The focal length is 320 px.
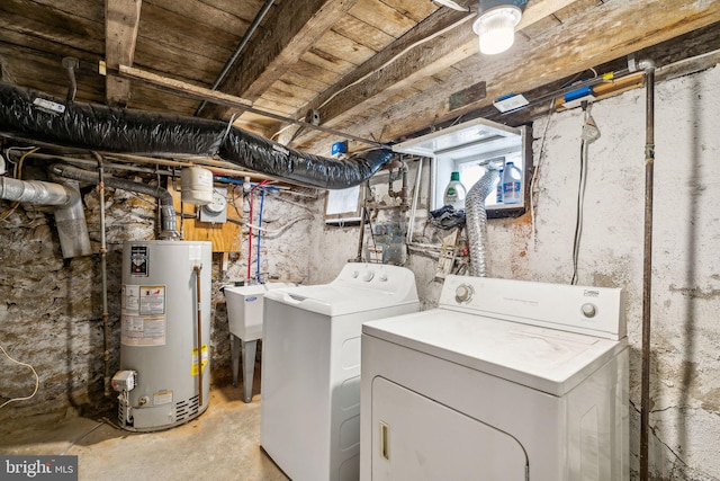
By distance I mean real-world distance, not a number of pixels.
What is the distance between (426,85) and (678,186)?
1168 mm

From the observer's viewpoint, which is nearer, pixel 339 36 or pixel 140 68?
pixel 339 36

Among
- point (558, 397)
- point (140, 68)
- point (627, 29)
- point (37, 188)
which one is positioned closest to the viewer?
point (558, 397)

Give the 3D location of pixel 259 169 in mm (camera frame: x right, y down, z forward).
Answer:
(-556, -392, 1775)

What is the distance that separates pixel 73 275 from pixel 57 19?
178 centimetres

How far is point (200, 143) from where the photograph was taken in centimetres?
158

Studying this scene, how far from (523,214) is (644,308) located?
2.06 ft

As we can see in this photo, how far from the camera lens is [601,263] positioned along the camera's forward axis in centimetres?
135

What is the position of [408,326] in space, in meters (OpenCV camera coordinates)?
(0.19, 0.32, 1.22)

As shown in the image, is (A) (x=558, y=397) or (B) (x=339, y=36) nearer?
(A) (x=558, y=397)

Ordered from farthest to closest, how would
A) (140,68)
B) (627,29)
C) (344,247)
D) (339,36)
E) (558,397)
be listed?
1. (344,247)
2. (140,68)
3. (339,36)
4. (627,29)
5. (558,397)

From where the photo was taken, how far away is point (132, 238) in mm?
2516

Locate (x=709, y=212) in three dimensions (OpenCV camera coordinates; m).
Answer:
(1.20, -0.10, 1.10)

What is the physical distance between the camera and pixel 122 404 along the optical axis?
2174 mm

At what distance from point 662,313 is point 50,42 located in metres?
2.69

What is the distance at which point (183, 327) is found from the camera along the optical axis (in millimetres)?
2225

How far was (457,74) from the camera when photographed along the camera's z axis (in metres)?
1.62

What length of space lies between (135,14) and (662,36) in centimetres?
169

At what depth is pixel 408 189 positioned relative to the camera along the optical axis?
7.39 feet

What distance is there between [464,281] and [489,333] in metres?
0.45

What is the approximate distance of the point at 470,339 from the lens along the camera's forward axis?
106 cm

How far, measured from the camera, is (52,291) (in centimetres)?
224

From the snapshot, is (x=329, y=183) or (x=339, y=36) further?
(x=329, y=183)
